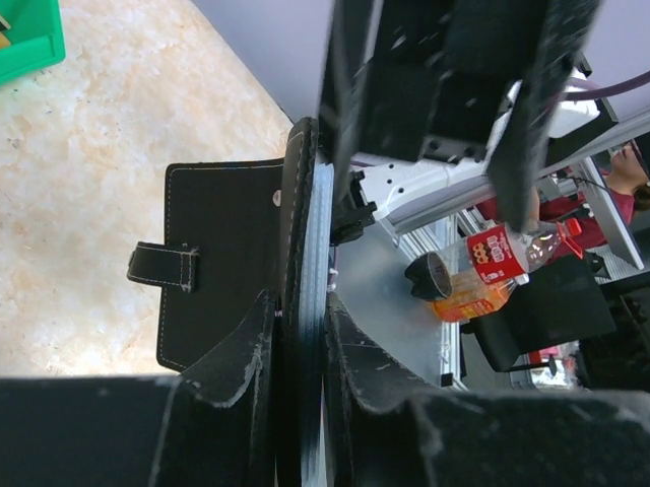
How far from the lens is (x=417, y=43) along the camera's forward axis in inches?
8.96

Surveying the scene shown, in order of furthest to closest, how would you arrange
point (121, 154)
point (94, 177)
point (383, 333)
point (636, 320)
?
point (636, 320)
point (383, 333)
point (121, 154)
point (94, 177)

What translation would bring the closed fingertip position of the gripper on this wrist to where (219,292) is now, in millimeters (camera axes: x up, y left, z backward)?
(-2, 37, -37)

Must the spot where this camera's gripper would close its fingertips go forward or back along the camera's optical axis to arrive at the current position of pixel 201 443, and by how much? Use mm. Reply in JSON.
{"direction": "back", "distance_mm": 105}

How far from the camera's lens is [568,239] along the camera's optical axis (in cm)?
82.9

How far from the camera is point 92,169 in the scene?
1.492 feet

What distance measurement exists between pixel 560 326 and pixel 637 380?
2146 millimetres

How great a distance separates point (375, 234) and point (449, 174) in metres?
0.359

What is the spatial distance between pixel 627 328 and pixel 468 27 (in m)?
5.047

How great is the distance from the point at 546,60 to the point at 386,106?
0.251ft

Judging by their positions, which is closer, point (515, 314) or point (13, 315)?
point (13, 315)

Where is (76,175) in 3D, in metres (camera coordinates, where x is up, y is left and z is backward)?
(0.071, 0.257, -0.438)

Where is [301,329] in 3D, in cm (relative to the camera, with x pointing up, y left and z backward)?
(-2.2, 0.6, -11.3)

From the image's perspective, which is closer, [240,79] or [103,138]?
[103,138]

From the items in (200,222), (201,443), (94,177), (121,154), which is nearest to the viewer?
(201,443)

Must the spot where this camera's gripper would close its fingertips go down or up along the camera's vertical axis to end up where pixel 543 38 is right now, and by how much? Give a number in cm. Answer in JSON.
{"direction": "up", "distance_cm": 11.0}

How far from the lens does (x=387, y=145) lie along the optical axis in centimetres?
24.4

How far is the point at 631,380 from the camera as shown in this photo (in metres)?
4.150

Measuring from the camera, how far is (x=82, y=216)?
42.8 cm

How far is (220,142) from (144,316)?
302 mm

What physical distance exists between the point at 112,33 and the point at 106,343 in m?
0.400

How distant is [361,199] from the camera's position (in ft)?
1.946

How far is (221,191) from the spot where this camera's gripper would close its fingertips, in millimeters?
75

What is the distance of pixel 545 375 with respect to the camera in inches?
139.97

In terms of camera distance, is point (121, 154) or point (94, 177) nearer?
point (94, 177)

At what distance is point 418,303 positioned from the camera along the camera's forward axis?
968 mm

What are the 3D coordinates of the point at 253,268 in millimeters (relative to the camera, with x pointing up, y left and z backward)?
(-10, 30, -180)
